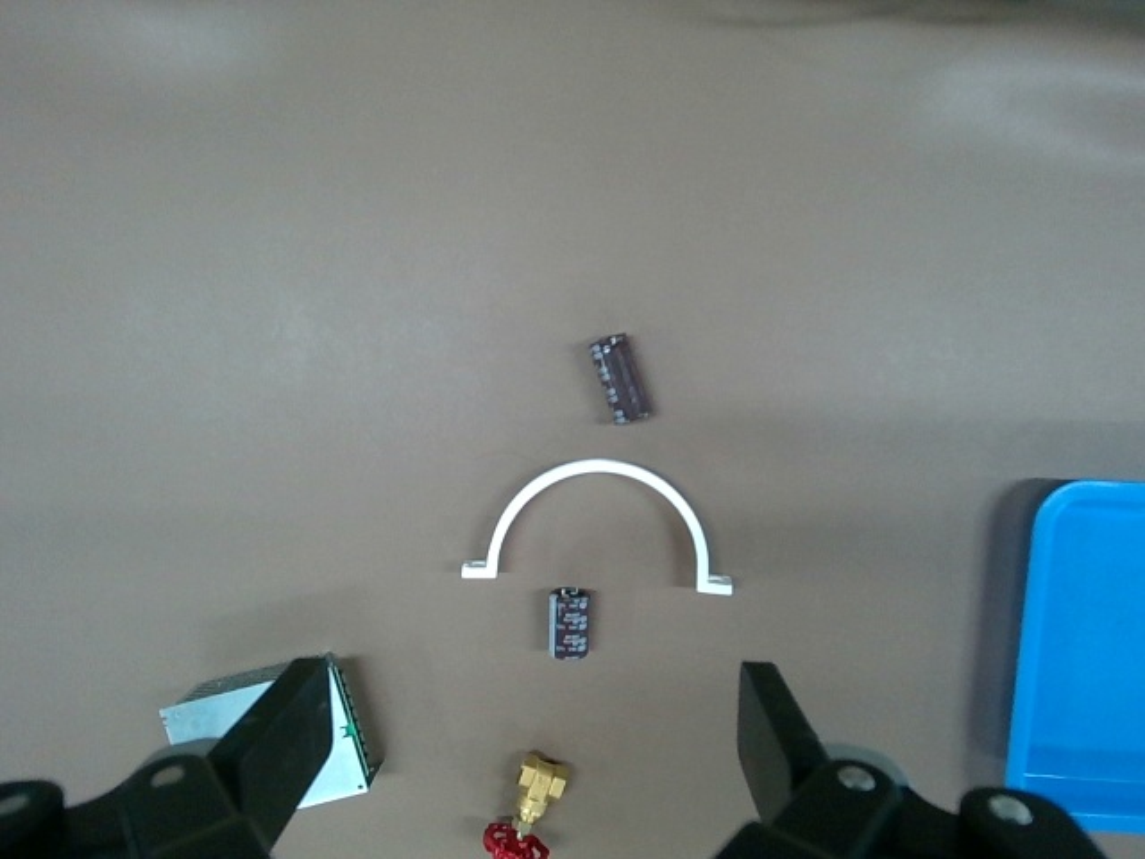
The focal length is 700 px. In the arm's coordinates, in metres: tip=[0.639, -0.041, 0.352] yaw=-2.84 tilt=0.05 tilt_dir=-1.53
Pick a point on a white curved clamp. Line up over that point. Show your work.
White curved clamp: pixel (709, 582)
Where the gripper would land: (560, 498)
Gap right in the picture ≈ 0.109 m
Gap up in the picture ≈ -0.061 m
Picture right, in the arm's axes = (cos(yaw), sin(yaw)) = (cos(-2.84), sin(-2.84)) = (-0.955, -0.297)
Picture up, in the arm's axes = (-sin(yaw), cos(yaw)) = (0.297, -0.955)
Move = gap right × picture right + gap up × picture up = 0.109 × (-0.955, -0.297) + (-0.061) × (0.297, -0.955) = (-0.122, 0.026) m
New position = tip + move = (0.639, -0.041) + (-0.122, 0.026) = (0.517, -0.015) m
Length of the move = √((-0.122)² + 0.026²) = 0.125 m
Lined up to begin with (within 0.02 m)? 0.125 ≥ 0.02, so no
